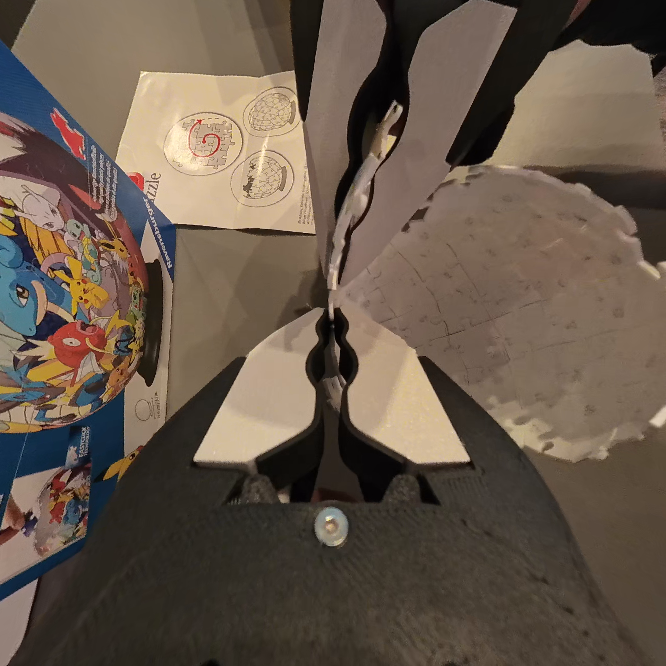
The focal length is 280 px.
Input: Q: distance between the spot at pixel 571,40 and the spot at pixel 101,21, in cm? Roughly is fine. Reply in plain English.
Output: Taking depth into account, the spot at pixel 571,40 and the spot at pixel 101,21 are 38 cm apart.
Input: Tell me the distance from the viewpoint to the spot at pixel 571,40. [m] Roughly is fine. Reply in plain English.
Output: The distance between the lens and the spot at pixel 571,40 is 0.14 m.
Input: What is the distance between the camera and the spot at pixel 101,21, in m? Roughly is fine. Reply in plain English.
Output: Measured from the camera, the spot at pixel 101,21 is 0.26 m away.
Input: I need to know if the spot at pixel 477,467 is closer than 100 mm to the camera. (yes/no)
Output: yes
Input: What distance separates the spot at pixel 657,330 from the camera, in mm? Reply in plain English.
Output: The camera is separated from the spot at pixel 657,330 by 94 mm.
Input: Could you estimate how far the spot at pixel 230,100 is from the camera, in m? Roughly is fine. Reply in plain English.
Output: The camera is separated from the spot at pixel 230,100 by 0.24 m.
